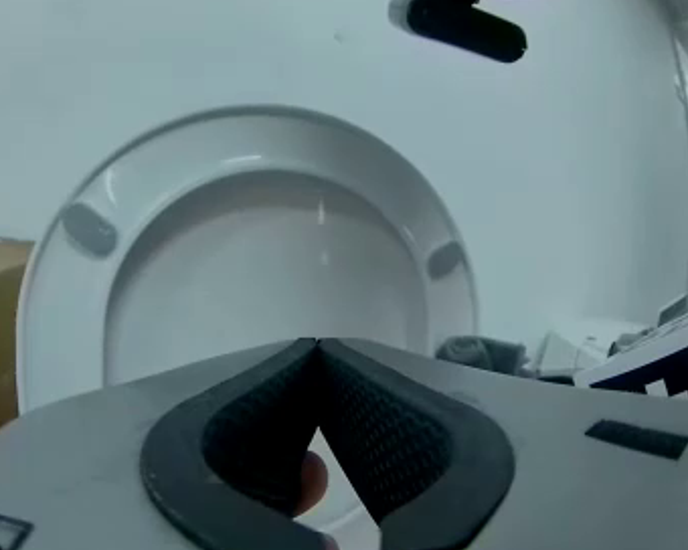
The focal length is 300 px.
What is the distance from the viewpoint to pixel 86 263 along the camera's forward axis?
158 mm

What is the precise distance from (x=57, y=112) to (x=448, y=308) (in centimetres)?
53.0

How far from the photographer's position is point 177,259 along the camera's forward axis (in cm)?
18.8

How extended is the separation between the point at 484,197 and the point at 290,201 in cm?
50.5

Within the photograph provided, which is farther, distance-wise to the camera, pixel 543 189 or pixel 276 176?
pixel 543 189

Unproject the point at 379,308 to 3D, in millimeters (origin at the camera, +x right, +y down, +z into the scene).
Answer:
(29, 28, 258)

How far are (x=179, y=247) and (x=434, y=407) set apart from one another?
0.586ft

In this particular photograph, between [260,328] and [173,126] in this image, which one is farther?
[260,328]

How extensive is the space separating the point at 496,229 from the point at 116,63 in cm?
74.4

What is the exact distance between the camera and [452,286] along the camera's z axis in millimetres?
277

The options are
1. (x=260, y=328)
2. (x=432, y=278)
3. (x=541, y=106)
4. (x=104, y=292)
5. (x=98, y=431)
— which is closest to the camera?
(x=98, y=431)

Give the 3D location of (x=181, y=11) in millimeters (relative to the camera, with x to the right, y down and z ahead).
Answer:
(-235, -371, 293)

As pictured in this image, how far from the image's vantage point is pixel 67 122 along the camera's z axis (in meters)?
0.276

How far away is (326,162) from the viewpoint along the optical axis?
0.218 metres

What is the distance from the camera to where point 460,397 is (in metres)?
0.079

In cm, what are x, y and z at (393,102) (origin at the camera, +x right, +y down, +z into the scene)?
(9.2, -29.1, 46.6)

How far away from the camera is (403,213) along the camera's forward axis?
0.247 m

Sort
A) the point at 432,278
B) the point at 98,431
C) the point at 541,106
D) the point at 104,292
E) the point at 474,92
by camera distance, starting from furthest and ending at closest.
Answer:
the point at 541,106, the point at 474,92, the point at 432,278, the point at 104,292, the point at 98,431

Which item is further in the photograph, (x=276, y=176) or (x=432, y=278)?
(x=432, y=278)

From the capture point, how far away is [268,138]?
0.199m

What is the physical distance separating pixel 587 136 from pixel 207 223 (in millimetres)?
1091

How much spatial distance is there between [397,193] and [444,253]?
0.227ft

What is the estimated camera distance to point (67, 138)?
11.11 inches
